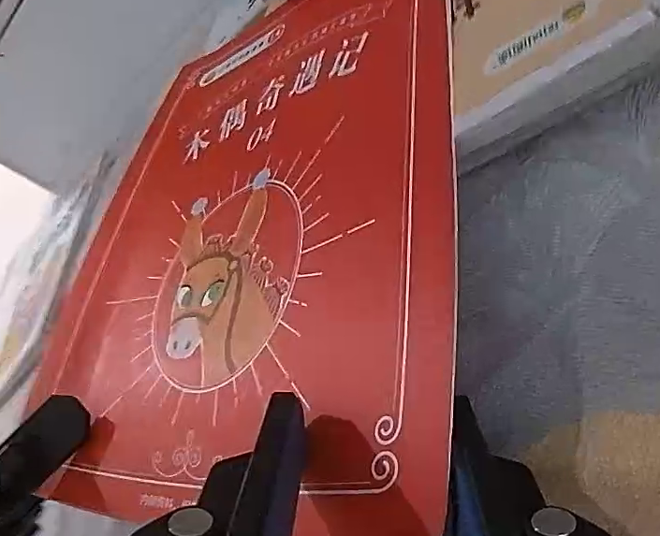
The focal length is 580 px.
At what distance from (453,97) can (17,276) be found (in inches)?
25.43

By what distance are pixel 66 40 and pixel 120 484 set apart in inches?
21.83

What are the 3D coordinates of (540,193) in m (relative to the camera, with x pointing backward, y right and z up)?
(-0.129, 0.049, 0.018)

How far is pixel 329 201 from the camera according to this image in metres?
0.149

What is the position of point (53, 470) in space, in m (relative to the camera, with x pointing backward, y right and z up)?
(-0.158, -0.086, -0.063)

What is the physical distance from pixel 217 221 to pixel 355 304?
0.230ft

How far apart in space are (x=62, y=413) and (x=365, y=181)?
0.115 meters

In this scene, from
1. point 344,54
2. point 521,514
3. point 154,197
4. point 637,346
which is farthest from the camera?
point 154,197

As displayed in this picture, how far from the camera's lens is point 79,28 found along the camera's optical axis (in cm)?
53.8

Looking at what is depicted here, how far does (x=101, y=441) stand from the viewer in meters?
0.161

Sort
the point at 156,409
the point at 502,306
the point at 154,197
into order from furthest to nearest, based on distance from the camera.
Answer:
the point at 154,197, the point at 156,409, the point at 502,306

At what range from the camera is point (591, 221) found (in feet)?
0.380

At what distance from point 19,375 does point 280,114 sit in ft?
1.094

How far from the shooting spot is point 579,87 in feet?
0.401

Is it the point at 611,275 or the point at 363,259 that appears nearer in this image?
the point at 611,275

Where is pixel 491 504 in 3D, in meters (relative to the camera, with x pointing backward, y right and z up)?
(-0.078, 0.023, -0.035)

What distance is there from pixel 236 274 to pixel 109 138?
1.489ft

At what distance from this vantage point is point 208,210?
0.186m

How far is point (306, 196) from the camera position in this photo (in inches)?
6.14

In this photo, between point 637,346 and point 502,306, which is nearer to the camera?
point 637,346

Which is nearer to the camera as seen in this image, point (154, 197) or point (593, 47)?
point (593, 47)

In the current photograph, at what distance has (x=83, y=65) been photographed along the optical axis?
0.576 m

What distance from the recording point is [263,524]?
7.9 centimetres
